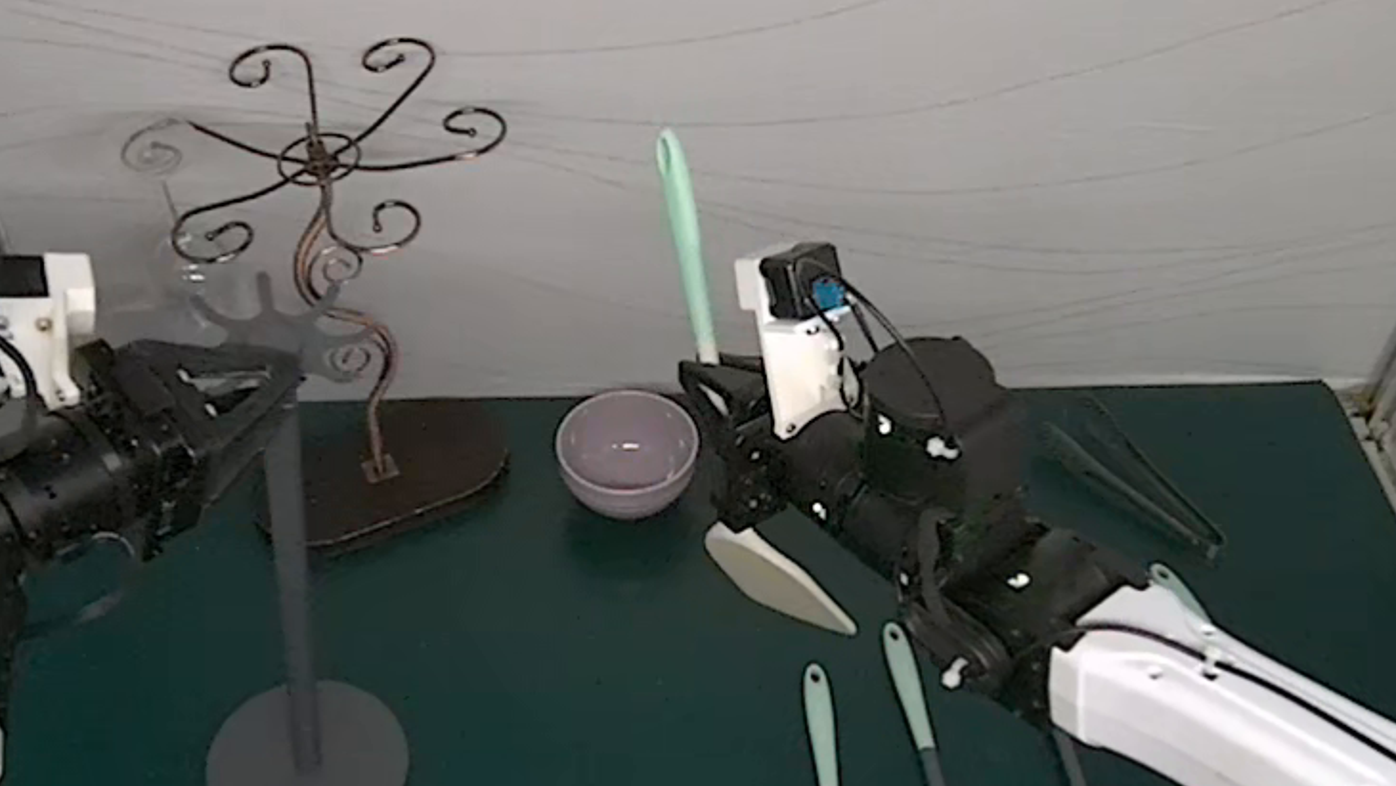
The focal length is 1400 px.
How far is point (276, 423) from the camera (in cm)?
69.0
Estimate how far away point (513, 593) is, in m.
1.204
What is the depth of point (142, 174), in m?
0.929
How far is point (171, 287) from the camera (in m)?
1.011
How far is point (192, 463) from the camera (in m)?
0.614
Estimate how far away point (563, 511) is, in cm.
115.5
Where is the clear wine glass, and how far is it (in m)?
(155, 148), 0.937 m
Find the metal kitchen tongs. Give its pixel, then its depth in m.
(1209, 538), 1.143 m
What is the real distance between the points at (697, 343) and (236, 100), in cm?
44.2
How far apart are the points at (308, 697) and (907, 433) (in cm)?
49.1
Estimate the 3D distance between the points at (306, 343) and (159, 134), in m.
0.336
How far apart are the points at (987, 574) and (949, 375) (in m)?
0.094
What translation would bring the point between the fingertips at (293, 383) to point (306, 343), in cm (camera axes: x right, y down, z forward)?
0.4, -2.1, 0.9
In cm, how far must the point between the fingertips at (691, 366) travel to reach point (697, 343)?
2.4
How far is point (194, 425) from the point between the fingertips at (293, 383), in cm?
8.1
